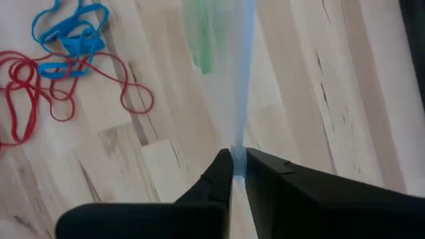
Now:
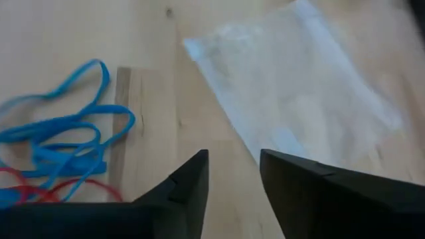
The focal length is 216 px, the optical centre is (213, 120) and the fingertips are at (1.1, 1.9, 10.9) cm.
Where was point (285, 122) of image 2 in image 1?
out of view
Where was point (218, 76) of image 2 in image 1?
out of view
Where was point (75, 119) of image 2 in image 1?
[74, 19]
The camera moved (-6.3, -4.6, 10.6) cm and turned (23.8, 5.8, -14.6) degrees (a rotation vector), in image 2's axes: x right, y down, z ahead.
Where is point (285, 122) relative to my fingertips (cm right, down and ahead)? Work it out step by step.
In image 1: out of view, so can't triangulate
Depth ~ 18.4 cm
Right of the camera = (x - centre x) * depth / focal length = (285 - 213) * 18.4 / 216 = 6.1 cm
Down from the camera = (y - centre y) * depth / focal length = (122 - 120) * 18.4 / 216 = 0.2 cm
From the fingertips = (right, down, depth) - fingertips = (6.1, 0.2, 18.4) - (1.1, 1.9, 10.9) = (5.0, -1.7, 7.5) cm
Between the fingers? no
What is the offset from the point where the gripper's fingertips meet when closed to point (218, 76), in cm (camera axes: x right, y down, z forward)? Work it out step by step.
In image 1: out of view, so can't triangulate
Depth ~ 18.1 cm
Right of the camera = (x - centre x) * depth / focal length = (218 - 213) * 18.1 / 216 = 0.4 cm
Down from the camera = (y - centre y) * depth / focal length = (76 - 120) * 18.1 / 216 = -3.7 cm
From the fingertips = (right, down, depth) - fingertips = (0.4, -3.7, 18.1) - (1.1, 1.9, 10.9) = (-0.7, -5.6, 7.2) cm
Between the fingers? no
